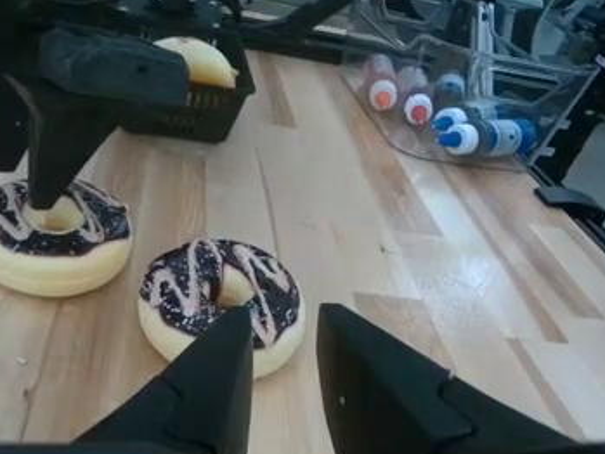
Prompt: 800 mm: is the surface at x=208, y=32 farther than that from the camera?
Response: no

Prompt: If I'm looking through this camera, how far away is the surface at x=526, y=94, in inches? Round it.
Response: 23 in

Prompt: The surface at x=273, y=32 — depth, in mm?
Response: 701 mm

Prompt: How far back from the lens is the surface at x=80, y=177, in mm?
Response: 371 mm

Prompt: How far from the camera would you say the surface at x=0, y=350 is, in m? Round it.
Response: 0.24 m

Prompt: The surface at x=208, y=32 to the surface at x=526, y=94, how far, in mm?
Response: 316 mm

